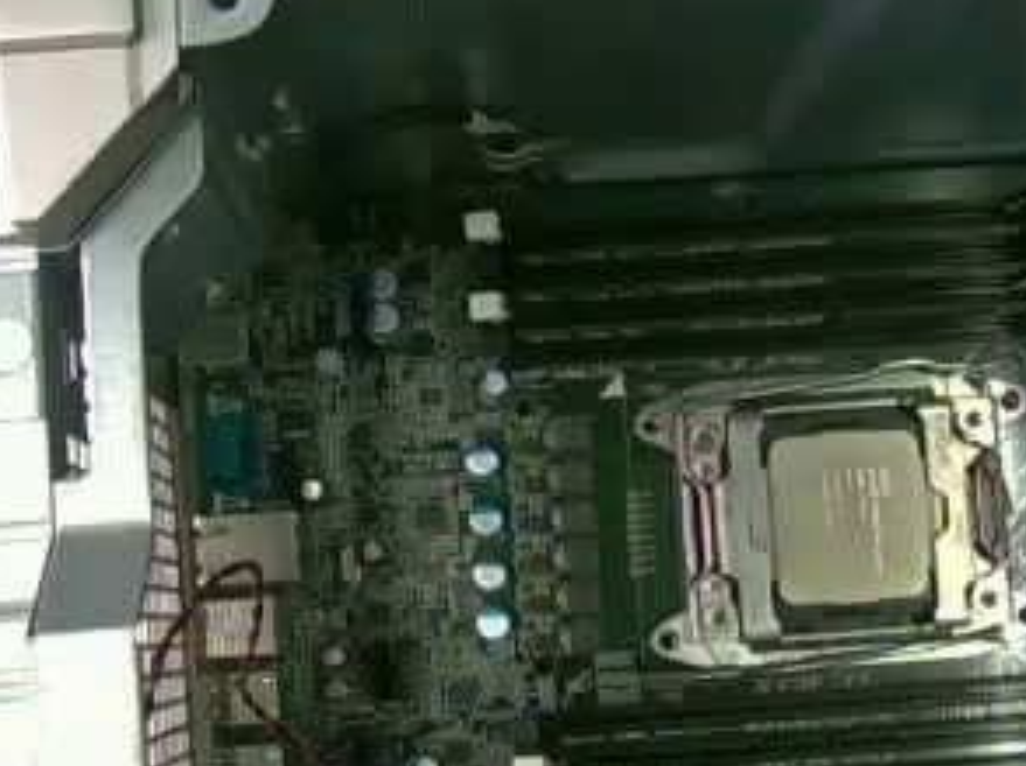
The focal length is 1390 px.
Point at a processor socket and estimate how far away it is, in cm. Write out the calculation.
Position in the image: (849, 501)
Edges: (684, 528), (1005, 506)
Span in the image = √((1005 - 684)² + (528 - 506)²) = 322 px
Physical span ≈ 8.3 cm
Depth = focal length × physical span / span in the image = 1390 × 8.3 / 322 = 35.8 cm
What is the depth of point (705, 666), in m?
0.357
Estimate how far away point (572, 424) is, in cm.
35.5
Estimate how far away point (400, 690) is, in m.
0.355
